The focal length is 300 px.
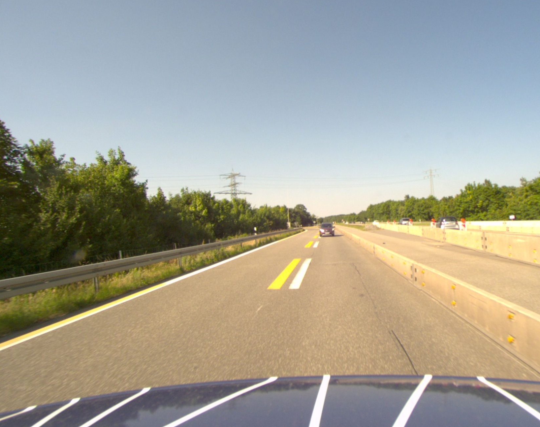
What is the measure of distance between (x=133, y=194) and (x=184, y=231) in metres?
4.13

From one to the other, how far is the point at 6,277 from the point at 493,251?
16.0 m

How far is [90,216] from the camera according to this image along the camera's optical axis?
13.0 meters

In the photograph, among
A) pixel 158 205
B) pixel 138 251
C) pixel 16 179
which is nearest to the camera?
pixel 16 179

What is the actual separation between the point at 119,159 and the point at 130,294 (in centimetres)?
1394

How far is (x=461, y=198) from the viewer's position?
5366cm

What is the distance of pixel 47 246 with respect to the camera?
10150 millimetres

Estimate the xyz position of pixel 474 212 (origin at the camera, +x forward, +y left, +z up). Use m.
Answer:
(50.27, -38.67, 0.30)

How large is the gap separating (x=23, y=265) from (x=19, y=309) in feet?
14.4

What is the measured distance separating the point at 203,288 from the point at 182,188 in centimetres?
2548

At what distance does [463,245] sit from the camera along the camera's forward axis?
1346 centimetres

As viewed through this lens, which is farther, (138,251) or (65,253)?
(138,251)

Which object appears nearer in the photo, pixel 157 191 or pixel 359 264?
pixel 359 264

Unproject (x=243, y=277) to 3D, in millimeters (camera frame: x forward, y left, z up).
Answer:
(9948, 740, -2057)

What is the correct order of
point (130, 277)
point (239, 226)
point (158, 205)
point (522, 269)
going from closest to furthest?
point (522, 269) < point (130, 277) < point (158, 205) < point (239, 226)

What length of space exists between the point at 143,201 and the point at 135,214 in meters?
1.48

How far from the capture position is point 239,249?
61.2 ft

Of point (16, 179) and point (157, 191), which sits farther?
point (157, 191)

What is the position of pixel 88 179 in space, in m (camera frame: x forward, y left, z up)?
(16.17, 8.23, 1.54)

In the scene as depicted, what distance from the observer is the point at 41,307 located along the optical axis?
6.57 metres

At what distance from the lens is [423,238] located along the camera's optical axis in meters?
21.6

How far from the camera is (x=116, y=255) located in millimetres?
13823

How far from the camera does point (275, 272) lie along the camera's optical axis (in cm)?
1035
